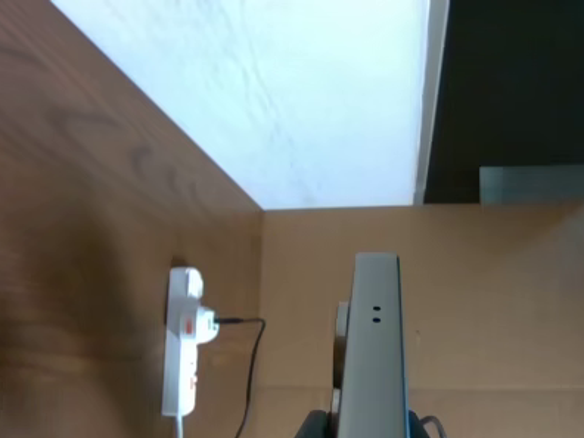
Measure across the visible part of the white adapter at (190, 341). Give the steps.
Actual size ≈ 20.7 cm
Edges: (187, 412), (194, 268)
Size in the image = √((194 − 187)² + (412 − 268)²) = 144 px
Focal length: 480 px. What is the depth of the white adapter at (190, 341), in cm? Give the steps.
Distance = focal length × actual size ÷ size in the image = 480 × 20.7 ÷ 144 = 69.0 cm
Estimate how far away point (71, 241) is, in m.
0.480
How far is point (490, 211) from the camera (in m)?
1.066
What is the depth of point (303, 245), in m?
1.130
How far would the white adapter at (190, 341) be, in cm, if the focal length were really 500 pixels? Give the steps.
Distance = focal length × actual size ÷ size in the image = 500 × 20.7 ÷ 144 = 71.9 cm
